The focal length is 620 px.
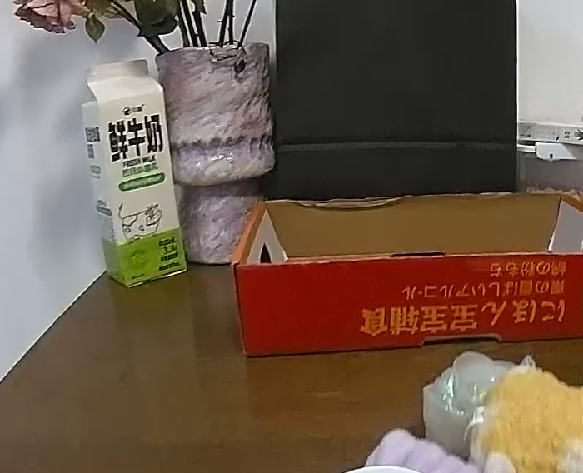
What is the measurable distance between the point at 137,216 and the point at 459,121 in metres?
0.35

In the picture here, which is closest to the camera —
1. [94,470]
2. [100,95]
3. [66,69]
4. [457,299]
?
[94,470]

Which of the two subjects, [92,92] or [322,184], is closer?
[92,92]

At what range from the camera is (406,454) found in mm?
236

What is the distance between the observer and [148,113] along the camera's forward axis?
631 mm

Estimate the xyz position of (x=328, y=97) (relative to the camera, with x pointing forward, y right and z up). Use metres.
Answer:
(0.652, 0.036, 0.148)

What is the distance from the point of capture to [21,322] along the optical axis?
0.87 metres

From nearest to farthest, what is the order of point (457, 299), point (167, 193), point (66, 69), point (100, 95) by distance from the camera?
point (457, 299), point (100, 95), point (167, 193), point (66, 69)

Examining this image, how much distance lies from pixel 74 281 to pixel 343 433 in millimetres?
603

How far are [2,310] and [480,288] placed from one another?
721 mm

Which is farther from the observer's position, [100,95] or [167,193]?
[167,193]

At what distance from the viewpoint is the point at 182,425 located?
0.37 meters

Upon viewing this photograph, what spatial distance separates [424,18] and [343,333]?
0.36 metres

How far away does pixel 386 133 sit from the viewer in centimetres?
65.2

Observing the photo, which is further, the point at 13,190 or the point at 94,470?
the point at 13,190

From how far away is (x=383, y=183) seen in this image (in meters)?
0.66

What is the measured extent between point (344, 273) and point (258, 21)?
0.44 meters

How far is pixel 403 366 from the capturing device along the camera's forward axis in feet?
1.39

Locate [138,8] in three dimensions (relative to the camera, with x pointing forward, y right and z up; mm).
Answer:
(627, -168, 248)

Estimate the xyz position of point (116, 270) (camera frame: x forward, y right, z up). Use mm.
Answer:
(661, -191, -32)

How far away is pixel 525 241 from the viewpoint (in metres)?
0.65

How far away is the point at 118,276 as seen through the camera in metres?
0.66

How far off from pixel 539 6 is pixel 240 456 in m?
0.65
